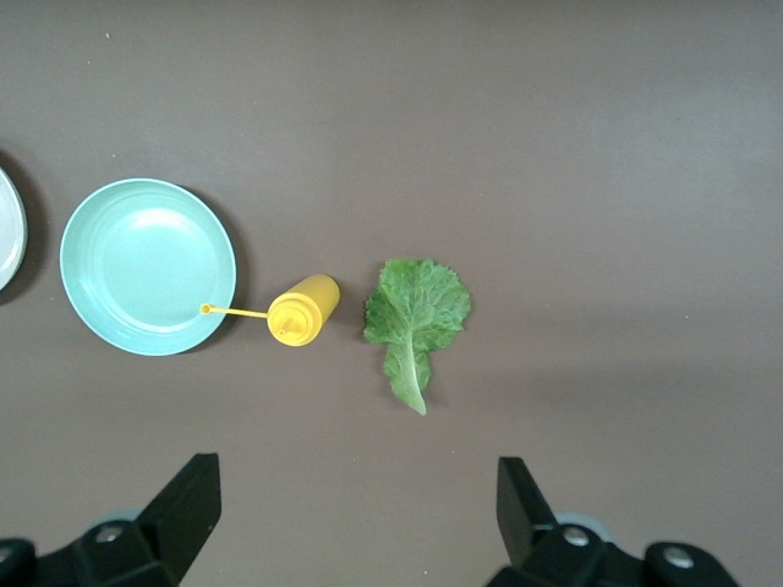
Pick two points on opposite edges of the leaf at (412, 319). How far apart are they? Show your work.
True size ≈ 14.1 cm
Endpoints: (387, 375), (437, 264)
Size in pixels = √((437 − 387)² + (375 − 264)²) = 122 px
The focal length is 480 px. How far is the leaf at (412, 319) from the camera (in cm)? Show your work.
Depth = focal length × true size ÷ size in pixels = 480 × 14.1 ÷ 122 = 55.5 cm
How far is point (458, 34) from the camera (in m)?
0.50
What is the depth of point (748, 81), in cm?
49.9
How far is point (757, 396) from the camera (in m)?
0.56
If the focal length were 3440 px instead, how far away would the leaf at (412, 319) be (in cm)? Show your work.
Depth = focal length × true size ÷ size in pixels = 3440 × 14.1 ÷ 122 = 397.6 cm
